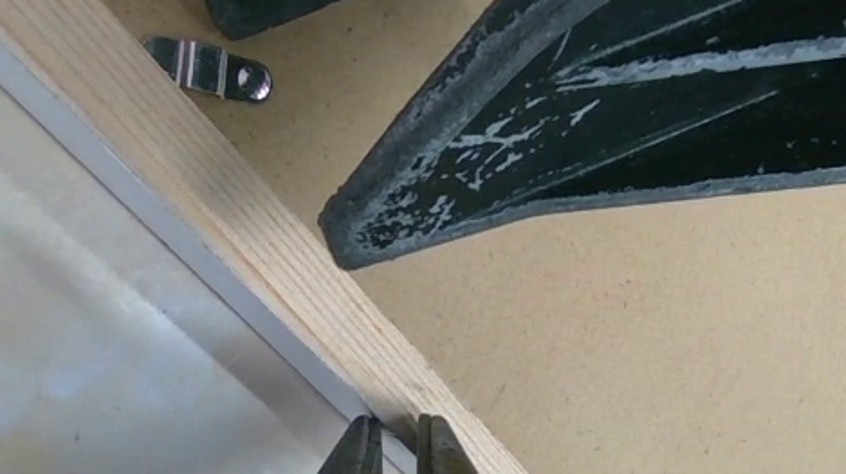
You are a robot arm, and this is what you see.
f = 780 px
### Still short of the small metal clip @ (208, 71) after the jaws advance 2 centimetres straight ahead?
yes

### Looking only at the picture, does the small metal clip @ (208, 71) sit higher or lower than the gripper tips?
The small metal clip @ (208, 71) is higher in the picture.

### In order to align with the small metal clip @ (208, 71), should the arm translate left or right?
Hmm, left.

